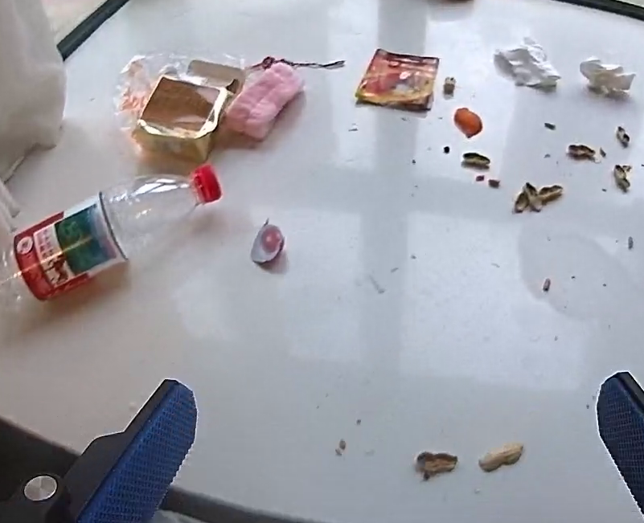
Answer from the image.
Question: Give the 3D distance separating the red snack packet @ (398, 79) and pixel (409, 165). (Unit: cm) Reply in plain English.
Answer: The distance of the red snack packet @ (398, 79) from pixel (409, 165) is about 14.3cm.

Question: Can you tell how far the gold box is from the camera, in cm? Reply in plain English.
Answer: In camera coordinates, the gold box has a depth of 46.6cm.

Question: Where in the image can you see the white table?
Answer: (400, 333)

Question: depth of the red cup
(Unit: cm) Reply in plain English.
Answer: I don't see any red cup in this image.

